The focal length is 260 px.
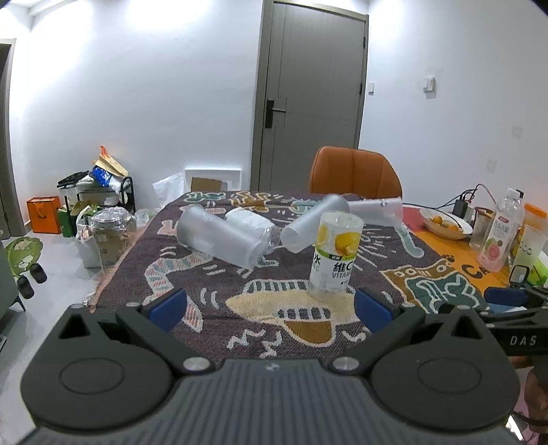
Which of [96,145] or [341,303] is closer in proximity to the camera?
[341,303]

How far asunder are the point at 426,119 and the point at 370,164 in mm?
493

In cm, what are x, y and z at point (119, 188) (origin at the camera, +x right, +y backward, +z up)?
(-112.2, -163.1, 29.7)

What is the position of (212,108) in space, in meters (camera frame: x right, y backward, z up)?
(-0.440, -1.711, 0.896)

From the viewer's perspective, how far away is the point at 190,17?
1.362 m

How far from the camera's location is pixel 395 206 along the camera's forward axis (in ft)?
1.951

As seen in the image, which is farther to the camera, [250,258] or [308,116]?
[308,116]

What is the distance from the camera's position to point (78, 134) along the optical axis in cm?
158.5

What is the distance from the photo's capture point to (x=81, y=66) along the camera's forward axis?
52.48 inches

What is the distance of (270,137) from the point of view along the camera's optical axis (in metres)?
1.864

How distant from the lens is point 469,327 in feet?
0.221

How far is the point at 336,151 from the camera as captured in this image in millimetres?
1068

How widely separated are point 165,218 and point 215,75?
4.965 ft

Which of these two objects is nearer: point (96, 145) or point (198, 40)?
point (198, 40)

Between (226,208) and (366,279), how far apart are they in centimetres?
40.6

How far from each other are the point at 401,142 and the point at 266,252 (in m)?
1.358

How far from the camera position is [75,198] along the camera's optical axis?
1.685 m

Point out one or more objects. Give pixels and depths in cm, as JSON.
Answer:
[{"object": "patterned cloth", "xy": [212, 291], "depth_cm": 36.9}, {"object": "lemon label", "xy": [334, 252], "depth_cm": 32.7}, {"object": "orange chair", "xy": [355, 171], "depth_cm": 110.3}]
